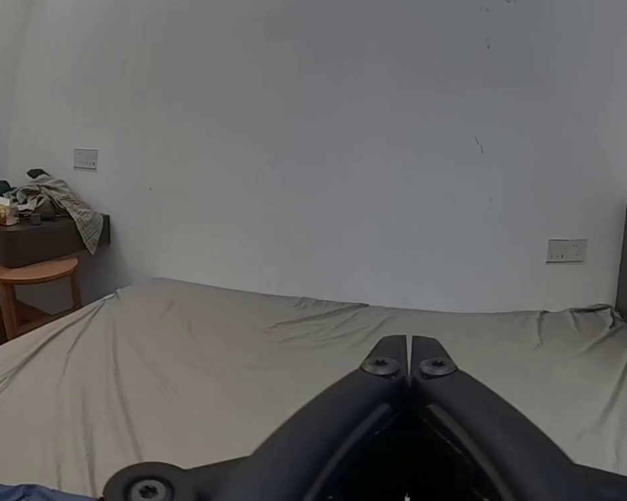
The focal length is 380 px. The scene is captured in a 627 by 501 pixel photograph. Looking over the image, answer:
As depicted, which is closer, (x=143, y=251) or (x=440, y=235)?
(x=440, y=235)

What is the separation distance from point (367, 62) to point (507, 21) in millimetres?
586

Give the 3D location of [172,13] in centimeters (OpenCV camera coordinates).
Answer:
(-71.2, -101.5, 145.4)

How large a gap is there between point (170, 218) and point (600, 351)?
1.718 meters

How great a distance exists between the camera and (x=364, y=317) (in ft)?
4.516

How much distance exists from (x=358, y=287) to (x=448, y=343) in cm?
45.1

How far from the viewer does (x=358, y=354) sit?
1105mm

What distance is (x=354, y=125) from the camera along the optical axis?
4.454 feet

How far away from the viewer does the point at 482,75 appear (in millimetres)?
1200

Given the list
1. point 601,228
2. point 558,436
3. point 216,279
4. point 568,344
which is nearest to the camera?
point 558,436

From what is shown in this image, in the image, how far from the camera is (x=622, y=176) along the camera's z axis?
1.133m

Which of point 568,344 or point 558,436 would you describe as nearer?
point 558,436

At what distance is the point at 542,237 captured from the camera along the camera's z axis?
1269 mm

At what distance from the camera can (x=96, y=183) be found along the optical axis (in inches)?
67.22

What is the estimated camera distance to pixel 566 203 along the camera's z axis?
1.218m

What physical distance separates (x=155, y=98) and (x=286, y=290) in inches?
39.77

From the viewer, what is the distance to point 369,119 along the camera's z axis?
4.395ft

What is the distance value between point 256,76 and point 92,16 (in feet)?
3.634

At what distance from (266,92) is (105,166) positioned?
35.47 inches

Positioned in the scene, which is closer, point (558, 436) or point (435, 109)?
point (558, 436)

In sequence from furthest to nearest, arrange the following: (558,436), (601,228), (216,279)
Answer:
(216,279)
(601,228)
(558,436)

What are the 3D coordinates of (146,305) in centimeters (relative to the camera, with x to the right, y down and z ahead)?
(-62.5, 22.2, 136.3)

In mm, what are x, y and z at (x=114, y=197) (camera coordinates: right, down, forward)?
(-961, -202, 1691)
